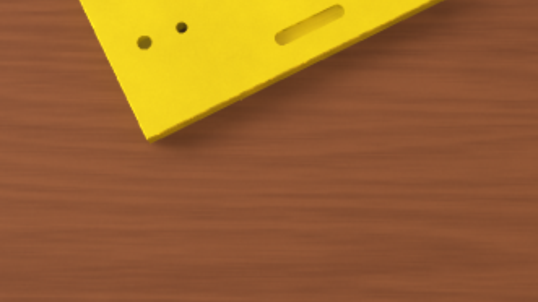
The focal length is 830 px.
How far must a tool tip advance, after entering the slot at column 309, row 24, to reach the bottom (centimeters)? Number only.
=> 0.3
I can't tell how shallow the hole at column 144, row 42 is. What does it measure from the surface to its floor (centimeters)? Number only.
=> 0.5
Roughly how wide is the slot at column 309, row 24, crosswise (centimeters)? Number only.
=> 0.7
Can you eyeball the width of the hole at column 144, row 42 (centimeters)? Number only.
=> 0.7
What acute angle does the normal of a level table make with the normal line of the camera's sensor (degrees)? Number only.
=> 10
